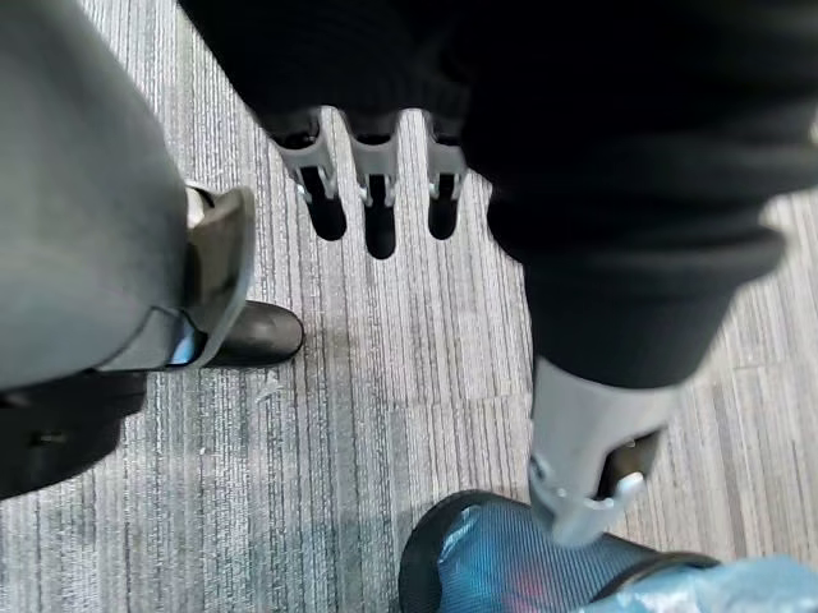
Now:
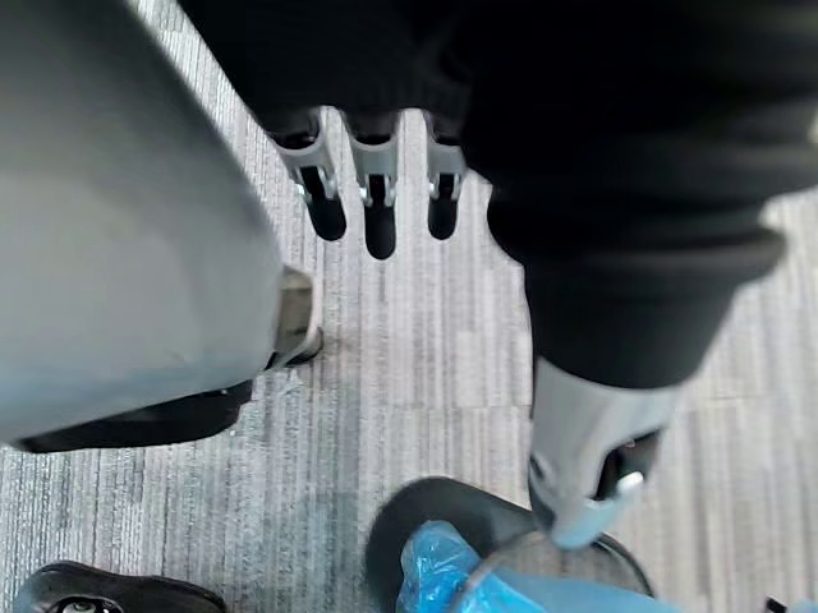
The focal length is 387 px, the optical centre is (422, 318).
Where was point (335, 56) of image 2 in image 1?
on the gripper
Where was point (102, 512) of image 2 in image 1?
[47, 560]
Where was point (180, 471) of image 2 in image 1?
[141, 502]
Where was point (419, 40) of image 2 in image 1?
on the gripper
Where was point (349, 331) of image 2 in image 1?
[335, 320]
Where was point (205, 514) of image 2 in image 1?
[176, 551]
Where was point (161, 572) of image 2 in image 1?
out of view
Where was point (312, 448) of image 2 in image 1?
[301, 461]
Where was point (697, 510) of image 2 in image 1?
[729, 490]
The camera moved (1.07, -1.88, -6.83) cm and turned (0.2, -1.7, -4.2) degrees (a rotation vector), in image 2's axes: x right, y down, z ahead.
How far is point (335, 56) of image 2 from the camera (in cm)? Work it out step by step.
Match in image 1: it moves with the camera, so can't triangulate
Depth ~ 5.7 cm
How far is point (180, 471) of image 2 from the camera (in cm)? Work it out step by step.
Match in image 1: (141, 502)
Lens distortion: small
Without the rotation = (141, 502) rotated by (-0.2, 1.7, 4.2) degrees = (145, 479)
Parallax in x = 145 - 180 = -35 px
Pixels from centre = 145 - 422 = -277 px
Depth = (focal length * move right - pixels from centre * move ahead) / parallax = (387 * 1.07 - (-277) * (-6.83)) / (-35) = (414.09 - 1891.91) / (-35) = -1477.82 / (-35) = 42.2 cm
